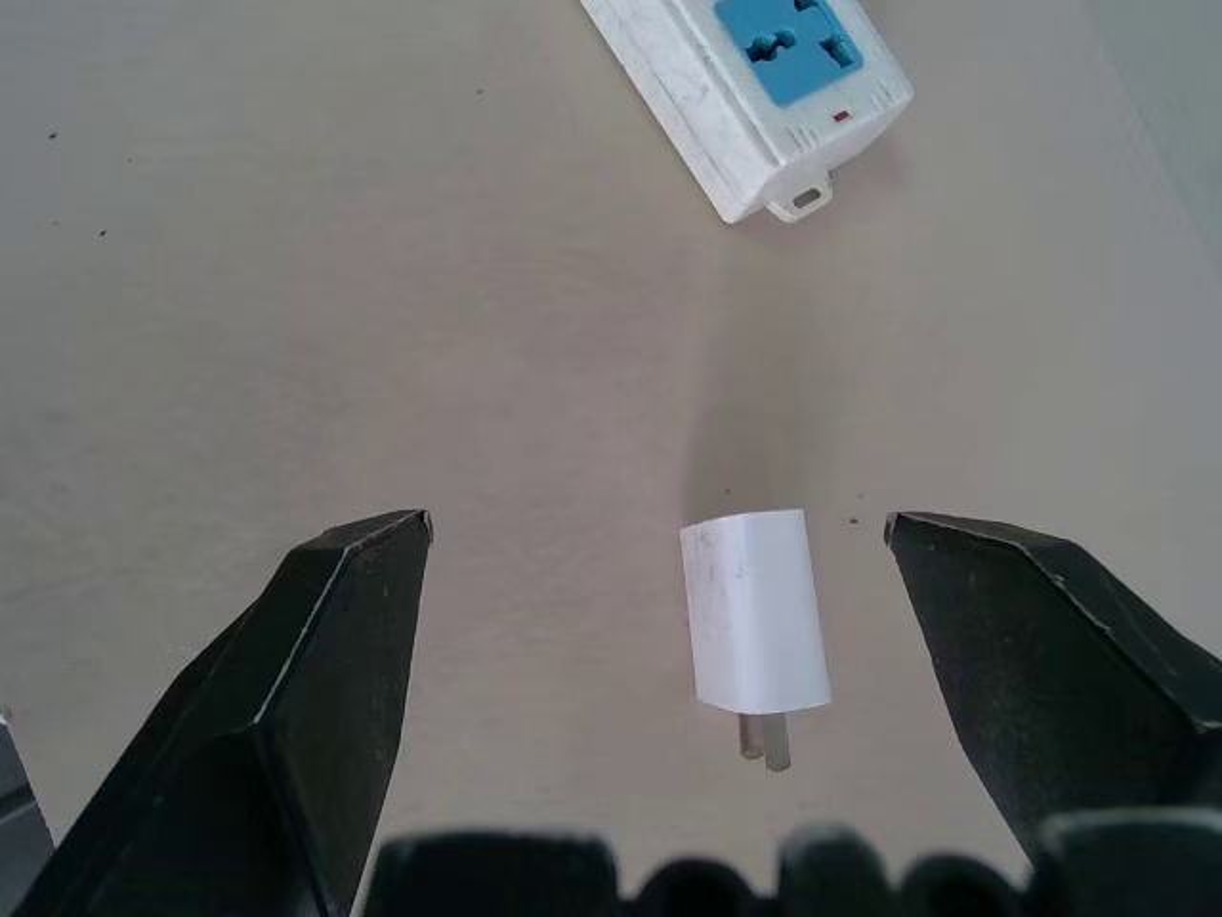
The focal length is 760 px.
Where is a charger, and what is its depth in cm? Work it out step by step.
Location: (757, 610)
Endpoints: (692, 651), (821, 634)
Size in pixels = sqrt((821 - 692)**2 + (651 - 634)**2) = 130 px
Real size ~ 3.4 cm
Depth = focal length * real size / size in pixels = 760 * 3.4 / 130 = 19.9 cm
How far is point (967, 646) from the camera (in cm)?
8.4
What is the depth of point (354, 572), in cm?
7.5
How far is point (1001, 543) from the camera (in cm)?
7.8
